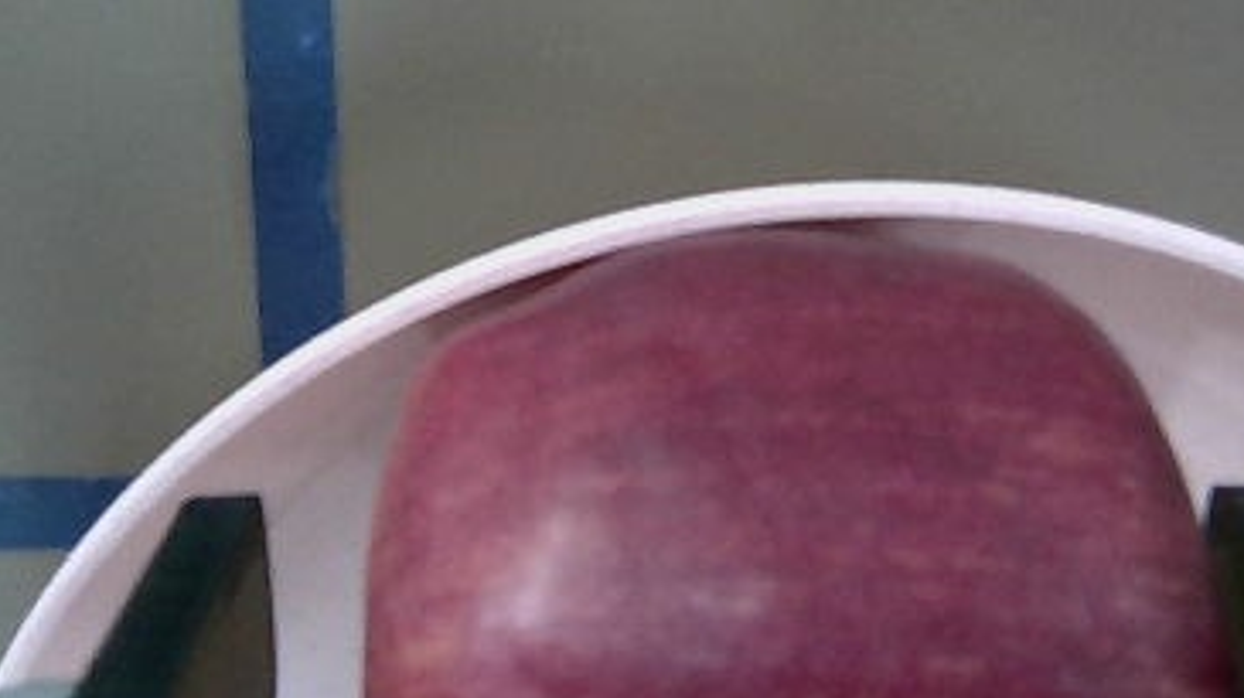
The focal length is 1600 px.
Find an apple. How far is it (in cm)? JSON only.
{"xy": [799, 652], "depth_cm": 10.9}
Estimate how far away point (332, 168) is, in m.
0.175
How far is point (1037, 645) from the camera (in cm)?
11.0
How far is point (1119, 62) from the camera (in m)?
0.175
